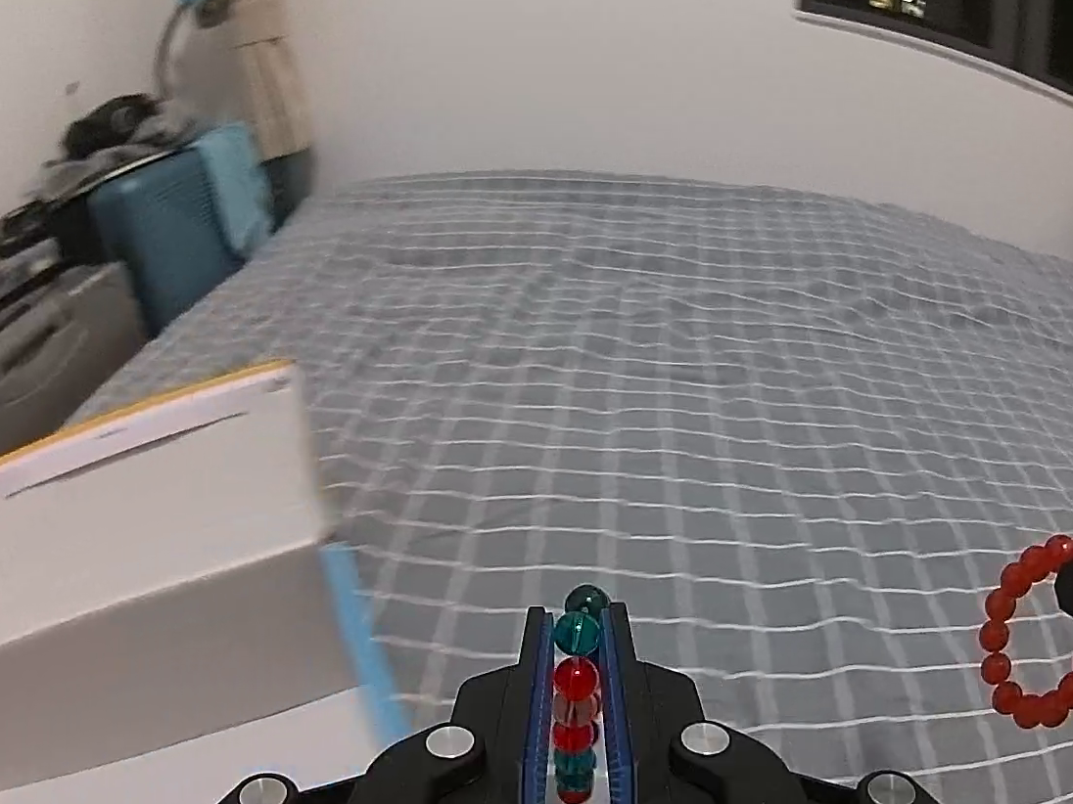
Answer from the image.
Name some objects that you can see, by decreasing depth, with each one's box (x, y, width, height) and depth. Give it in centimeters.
light blue towel: [188, 122, 84, 139]; 89.1 cm
blue suitcase: [86, 149, 155, 186]; 70.9 cm

